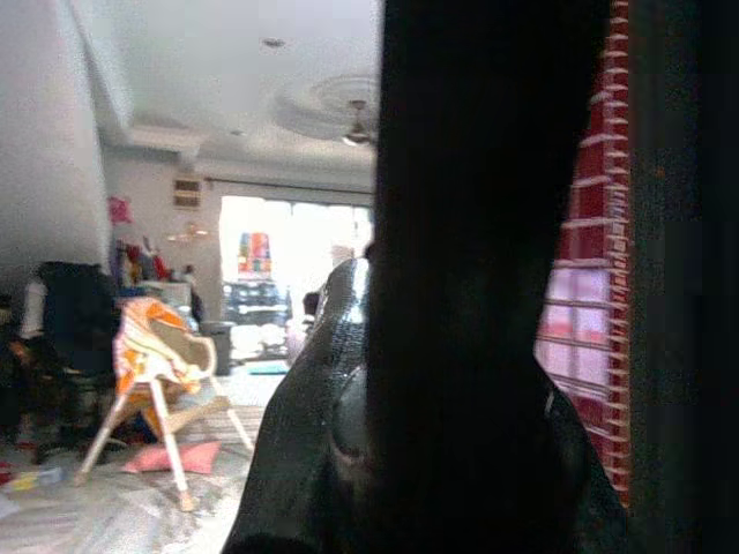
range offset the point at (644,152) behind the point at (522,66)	50.7 cm
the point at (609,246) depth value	56.3 cm
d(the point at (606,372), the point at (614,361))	1.7 cm
